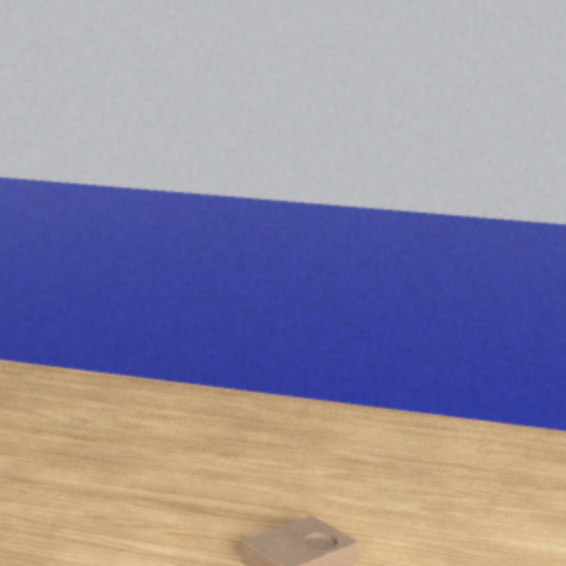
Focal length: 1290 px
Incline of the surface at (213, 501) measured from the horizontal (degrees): 0
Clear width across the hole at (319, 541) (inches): 1
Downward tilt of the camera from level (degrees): 17
